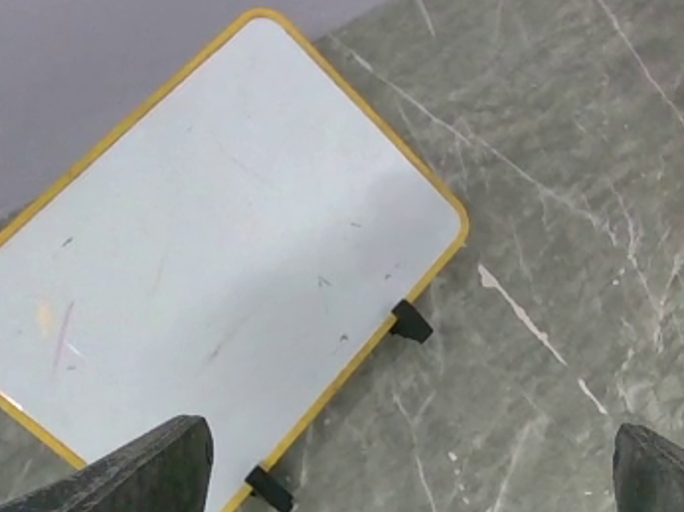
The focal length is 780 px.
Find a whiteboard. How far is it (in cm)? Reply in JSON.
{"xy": [224, 259], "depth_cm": 49.0}
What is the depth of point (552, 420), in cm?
51.7
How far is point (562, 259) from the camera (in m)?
0.567
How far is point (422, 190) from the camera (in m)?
0.545
